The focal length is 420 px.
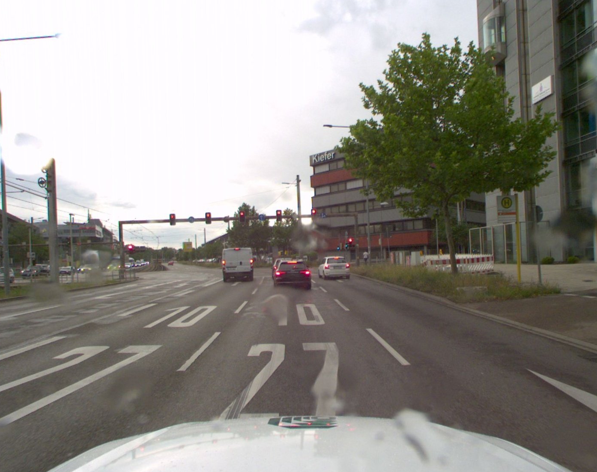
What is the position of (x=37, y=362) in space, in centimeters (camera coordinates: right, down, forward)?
(-398, 190, 621)

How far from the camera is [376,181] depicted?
1808 centimetres

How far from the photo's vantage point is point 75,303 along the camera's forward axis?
14.8m

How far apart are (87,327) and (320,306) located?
249 inches

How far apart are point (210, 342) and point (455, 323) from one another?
5.27 m

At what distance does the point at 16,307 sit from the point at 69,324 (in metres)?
5.77

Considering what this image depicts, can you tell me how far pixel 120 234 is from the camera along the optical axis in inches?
1499

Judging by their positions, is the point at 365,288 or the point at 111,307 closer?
the point at 111,307

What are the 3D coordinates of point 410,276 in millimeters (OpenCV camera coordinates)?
(5043, 1798, 18702)

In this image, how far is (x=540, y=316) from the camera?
30.6ft

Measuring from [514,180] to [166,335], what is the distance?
48.3ft

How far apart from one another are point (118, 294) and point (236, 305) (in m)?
8.26

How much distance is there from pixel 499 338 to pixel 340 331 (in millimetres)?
2923

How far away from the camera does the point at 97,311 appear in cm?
1230

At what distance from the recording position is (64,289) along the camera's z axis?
2120 centimetres

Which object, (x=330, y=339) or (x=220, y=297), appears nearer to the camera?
(x=330, y=339)

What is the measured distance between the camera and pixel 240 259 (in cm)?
2740

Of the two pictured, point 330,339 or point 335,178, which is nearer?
point 330,339

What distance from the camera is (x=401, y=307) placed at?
38.6ft

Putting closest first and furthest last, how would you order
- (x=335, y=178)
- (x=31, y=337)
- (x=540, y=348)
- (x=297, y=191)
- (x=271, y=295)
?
1. (x=540, y=348)
2. (x=31, y=337)
3. (x=271, y=295)
4. (x=297, y=191)
5. (x=335, y=178)

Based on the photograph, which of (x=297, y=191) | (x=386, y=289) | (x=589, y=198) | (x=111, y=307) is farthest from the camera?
(x=297, y=191)

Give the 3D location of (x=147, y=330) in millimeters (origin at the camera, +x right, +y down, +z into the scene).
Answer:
(-3300, 2043, 8942)

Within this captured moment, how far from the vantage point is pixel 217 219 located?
38.8 m
